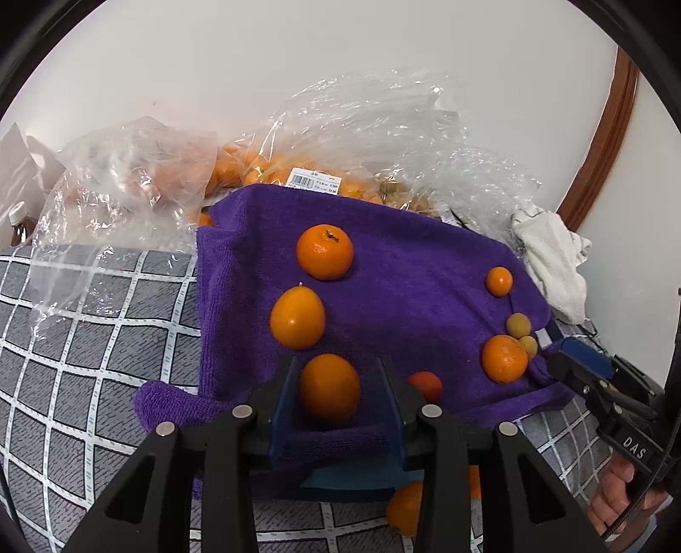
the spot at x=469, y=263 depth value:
28.4 cm
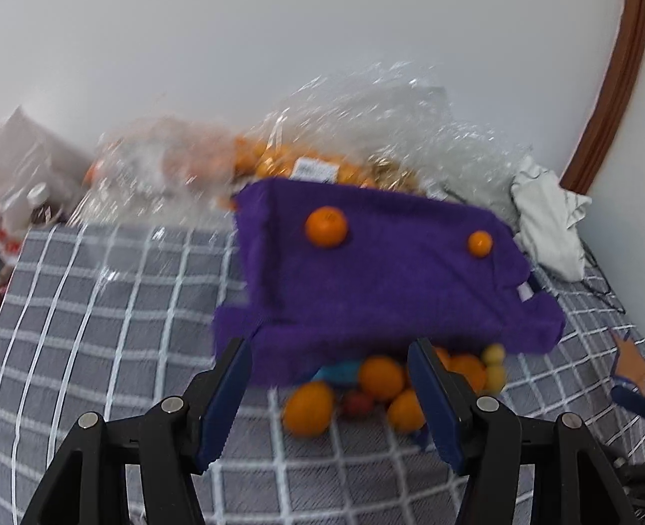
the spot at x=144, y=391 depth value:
18.2 cm
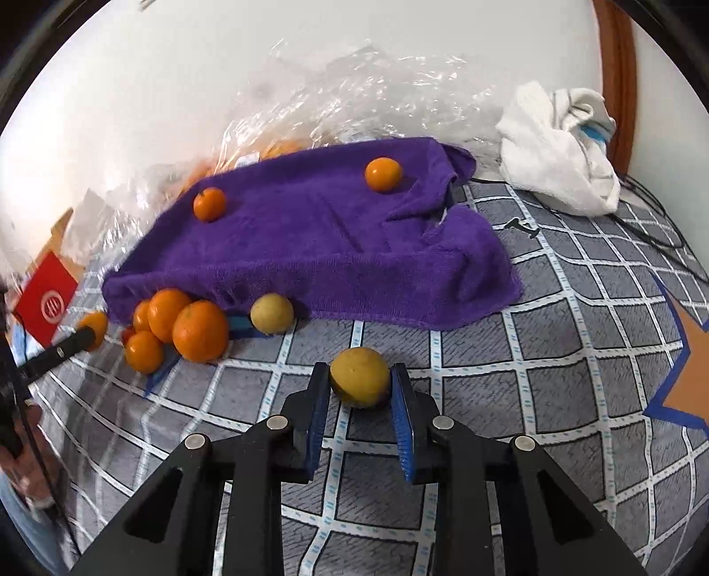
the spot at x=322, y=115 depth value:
33.8 cm
